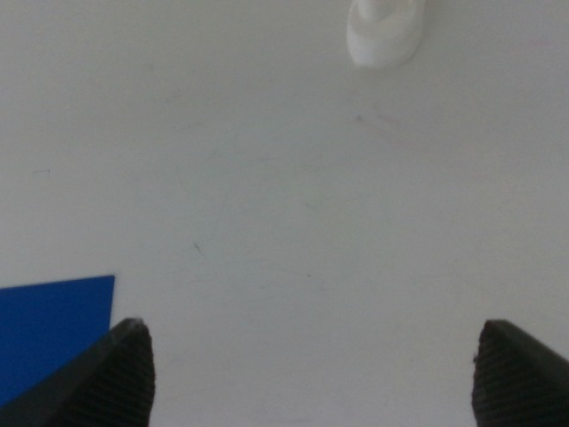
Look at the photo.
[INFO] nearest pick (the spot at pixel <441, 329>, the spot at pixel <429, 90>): spot at pixel <441, 329>
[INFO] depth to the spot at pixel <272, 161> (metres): 0.348
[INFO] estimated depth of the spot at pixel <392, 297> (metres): 0.290
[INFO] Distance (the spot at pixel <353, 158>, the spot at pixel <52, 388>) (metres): 0.270
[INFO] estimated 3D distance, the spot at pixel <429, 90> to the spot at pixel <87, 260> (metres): 0.247
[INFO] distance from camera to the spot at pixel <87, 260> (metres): 0.352
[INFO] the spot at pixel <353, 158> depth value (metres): 0.334
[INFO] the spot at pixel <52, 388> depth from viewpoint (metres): 0.083
